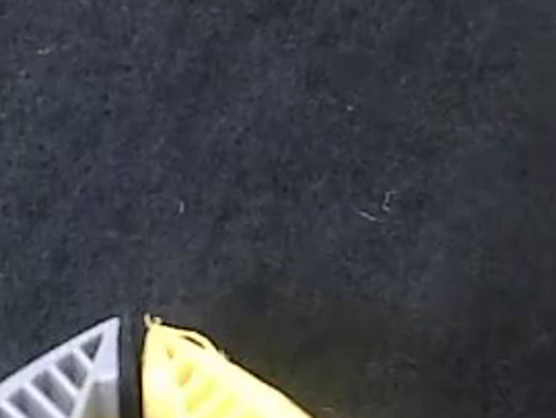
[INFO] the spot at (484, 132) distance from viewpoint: 158 millimeters.
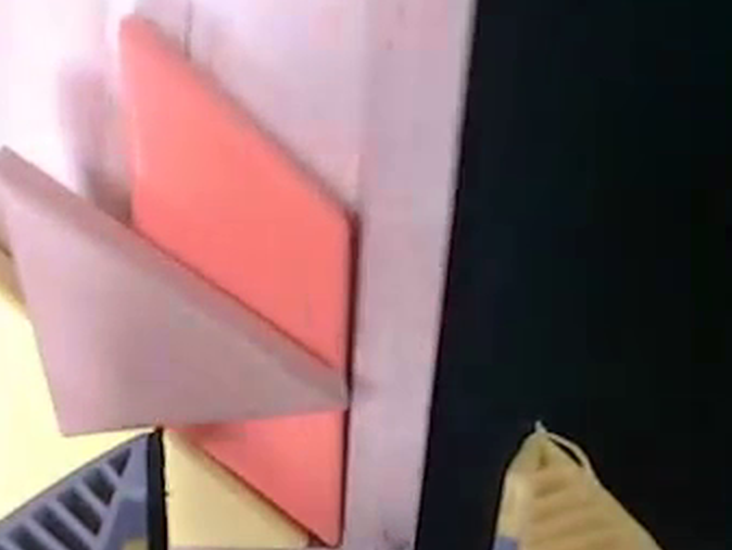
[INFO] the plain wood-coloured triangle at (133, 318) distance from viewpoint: 116 millimeters.
